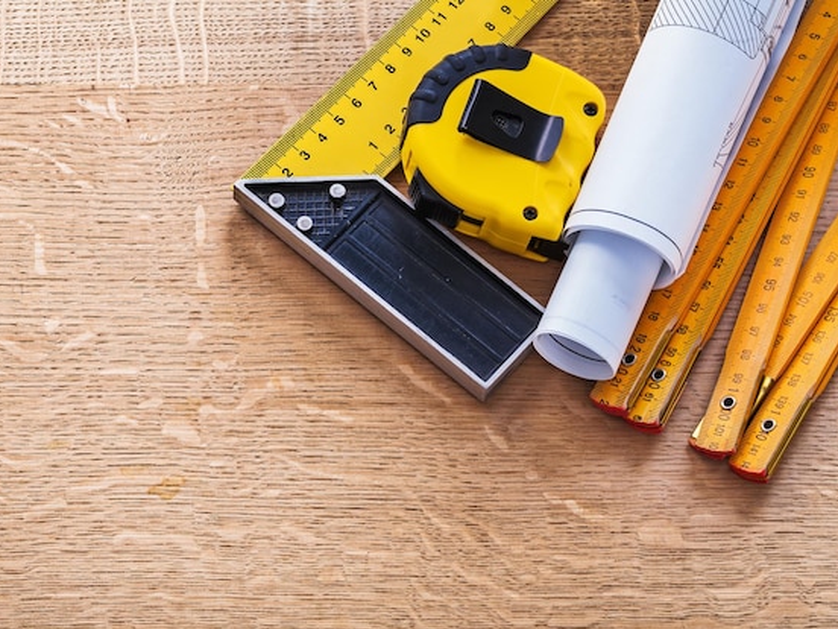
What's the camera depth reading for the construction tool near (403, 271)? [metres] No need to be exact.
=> 0.69 m.
